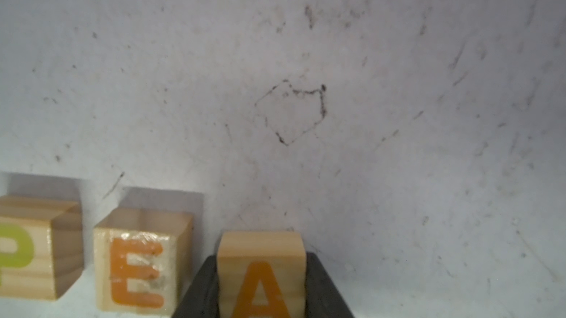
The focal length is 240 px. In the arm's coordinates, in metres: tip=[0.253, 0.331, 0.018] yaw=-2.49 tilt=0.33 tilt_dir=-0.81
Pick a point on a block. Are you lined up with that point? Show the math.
Block: pixel (23, 234)
Spot straight below the gripper: (260, 267)
Offset right in the picture ≈ -0.080 m
Offset up in the picture ≈ 0.019 m
Picture right, in the arm's axes = (cos(yaw), sin(yaw)) = (cos(-2.49), sin(-2.49)) = (-0.795, -0.606)
Picture up, in the arm's axes = (-sin(yaw), cos(yaw)) = (0.606, -0.795)
Move = offset right × picture right + offset up × picture up = -0.080 × (-0.795, -0.606) + 0.019 × (0.606, -0.795) = (0.075, 0.033) m
Target = tip + move = (0.253, 0.331) + (0.075, 0.033) = (0.328, 0.364) m
Distance to move = √(0.075² + 0.033²) = 0.082 m
Lined up (within 0.02 m)? 0.082 ≥ 0.02, so no
